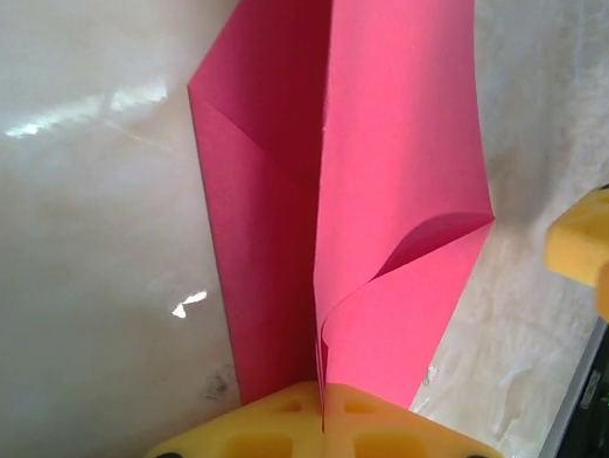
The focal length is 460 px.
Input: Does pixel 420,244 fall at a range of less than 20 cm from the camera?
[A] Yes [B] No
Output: A
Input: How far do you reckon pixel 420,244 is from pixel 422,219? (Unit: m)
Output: 0.007 m
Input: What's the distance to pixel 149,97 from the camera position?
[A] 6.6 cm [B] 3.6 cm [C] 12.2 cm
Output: A
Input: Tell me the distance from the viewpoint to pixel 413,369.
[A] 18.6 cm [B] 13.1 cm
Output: B
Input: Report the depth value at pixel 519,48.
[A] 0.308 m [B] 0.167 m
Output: B
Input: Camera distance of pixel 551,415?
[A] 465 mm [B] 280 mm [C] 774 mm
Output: B
